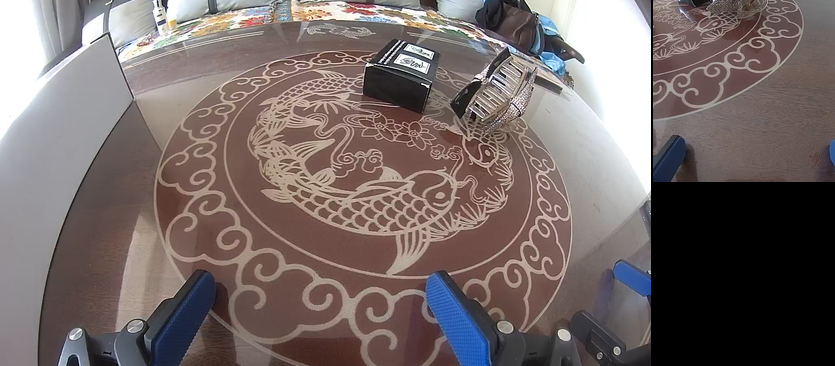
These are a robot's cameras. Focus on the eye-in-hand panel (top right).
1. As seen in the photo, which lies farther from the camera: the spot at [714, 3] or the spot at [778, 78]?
The spot at [714, 3].
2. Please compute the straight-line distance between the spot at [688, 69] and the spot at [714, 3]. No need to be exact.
Approximately 94 mm.
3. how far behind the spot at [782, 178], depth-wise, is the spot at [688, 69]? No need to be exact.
Approximately 58 mm.
